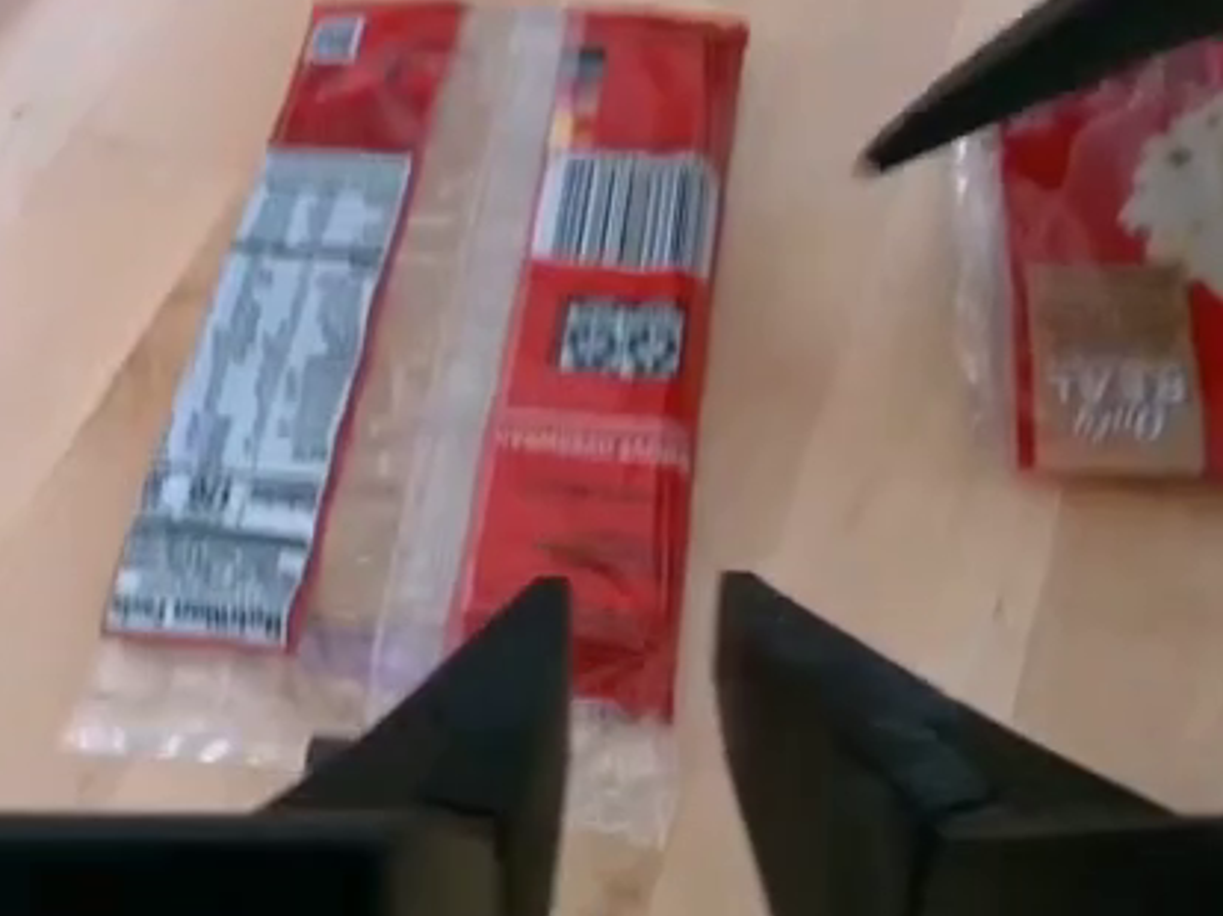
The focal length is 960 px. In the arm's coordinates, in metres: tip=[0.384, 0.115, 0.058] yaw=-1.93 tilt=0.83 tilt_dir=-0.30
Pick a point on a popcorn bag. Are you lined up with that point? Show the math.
Popcorn bag: at (426, 453)
Spot straight below the gripper: (639, 739)
Gap right in the picture ≈ -0.037 m
Gap up in the picture ≈ 0.051 m
Picture right, in the arm's axes = (cos(yaw), sin(yaw)) = (cos(-1.93), sin(-1.93)) = (-0.352, -0.936)
Picture up, in the arm's axes = (-sin(yaw), cos(yaw)) = (0.936, -0.352)
Move = gap right * picture right + gap up * picture up = -0.037 * (-0.352, -0.936) + 0.051 * (0.936, -0.352) = (0.061, 0.017) m
Target = tip + move = (0.384, 0.115) + (0.061, 0.017) = (0.445, 0.132) m
Distance to move = sqrt(0.061^2 + 0.017^2) = 0.063 m
Lined up (within 0.02 m)? 0.063 >= 0.02, so no
